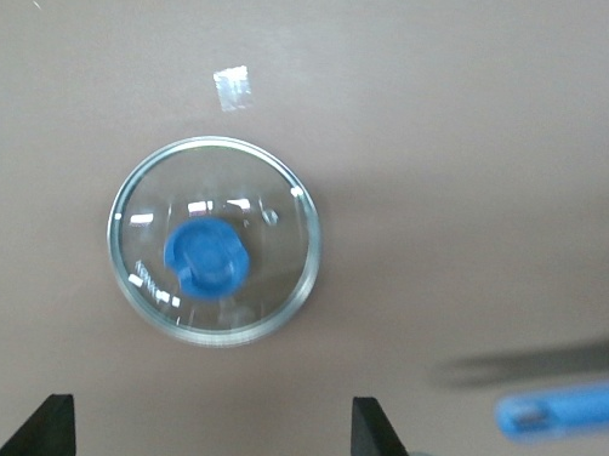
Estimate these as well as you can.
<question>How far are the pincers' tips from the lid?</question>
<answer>17.5 centimeters</answer>
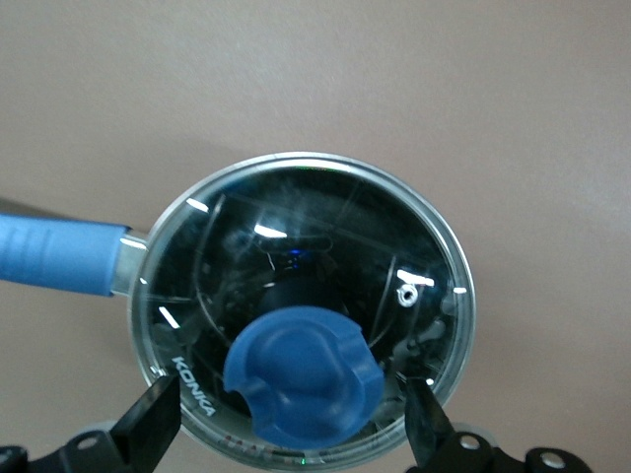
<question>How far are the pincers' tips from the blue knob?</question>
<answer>2.1 centimeters</answer>
